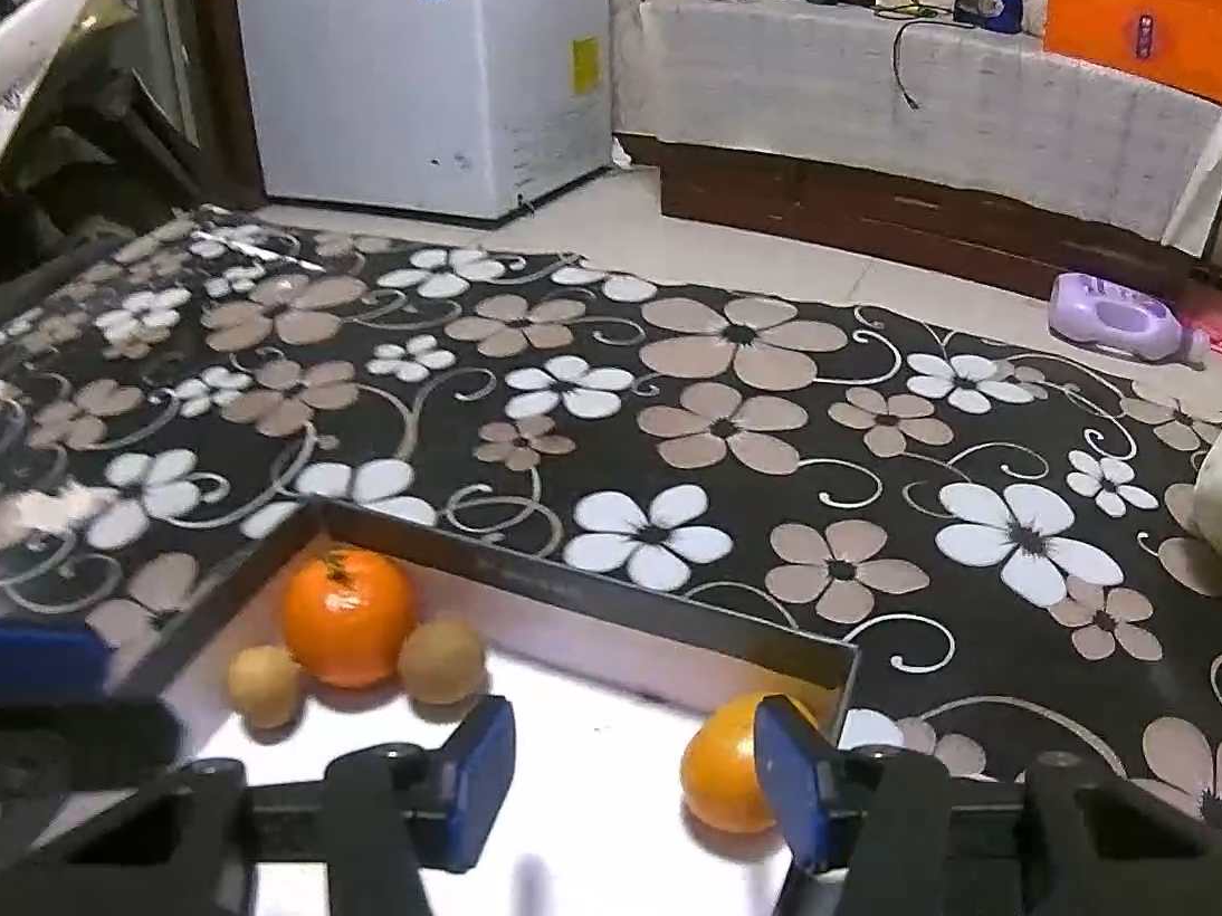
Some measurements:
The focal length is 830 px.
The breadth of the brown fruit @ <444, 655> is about 1.0 inches.
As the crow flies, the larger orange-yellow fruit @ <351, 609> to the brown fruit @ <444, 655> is 1.2 inches.
